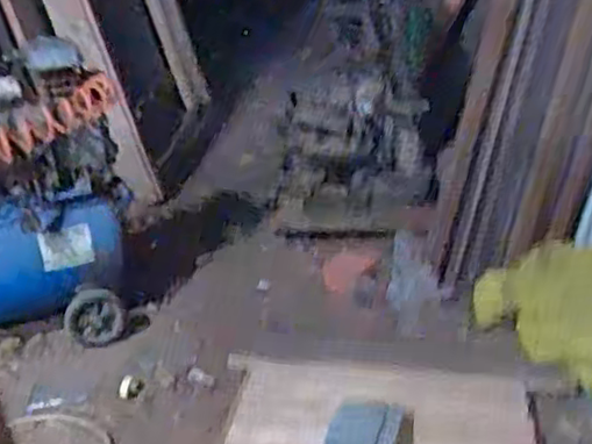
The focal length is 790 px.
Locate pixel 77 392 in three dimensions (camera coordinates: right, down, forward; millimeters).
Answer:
(-387, 302, 1413)

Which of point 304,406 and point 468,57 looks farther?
point 468,57

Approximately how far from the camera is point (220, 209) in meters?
2.125

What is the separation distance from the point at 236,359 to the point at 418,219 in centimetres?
59.8

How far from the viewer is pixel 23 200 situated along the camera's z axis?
144.2 cm

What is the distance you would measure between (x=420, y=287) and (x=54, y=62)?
79.2 cm

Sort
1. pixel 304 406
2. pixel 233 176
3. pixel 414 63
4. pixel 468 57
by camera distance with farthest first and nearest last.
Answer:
pixel 233 176
pixel 414 63
pixel 468 57
pixel 304 406

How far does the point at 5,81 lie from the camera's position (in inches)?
52.00

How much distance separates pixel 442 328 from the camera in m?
1.468

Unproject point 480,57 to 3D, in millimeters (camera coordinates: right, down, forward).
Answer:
(389, -347, 1637)

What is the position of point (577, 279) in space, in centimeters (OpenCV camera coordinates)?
(51.1, 10.5, 140.5)

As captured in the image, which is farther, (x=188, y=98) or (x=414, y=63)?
(x=188, y=98)

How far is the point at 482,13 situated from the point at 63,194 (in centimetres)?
92.1

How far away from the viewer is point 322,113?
6.794 ft

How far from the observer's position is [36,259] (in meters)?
1.484

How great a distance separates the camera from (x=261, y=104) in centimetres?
209.8

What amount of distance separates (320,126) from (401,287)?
55.2cm

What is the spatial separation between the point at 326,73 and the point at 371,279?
66.8cm

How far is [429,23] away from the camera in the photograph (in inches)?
72.68

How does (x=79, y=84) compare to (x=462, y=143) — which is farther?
(x=462, y=143)

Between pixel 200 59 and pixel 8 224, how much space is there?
2.946 ft

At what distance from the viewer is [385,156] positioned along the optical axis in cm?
183.0

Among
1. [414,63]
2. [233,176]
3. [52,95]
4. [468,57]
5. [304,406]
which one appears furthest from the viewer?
[233,176]
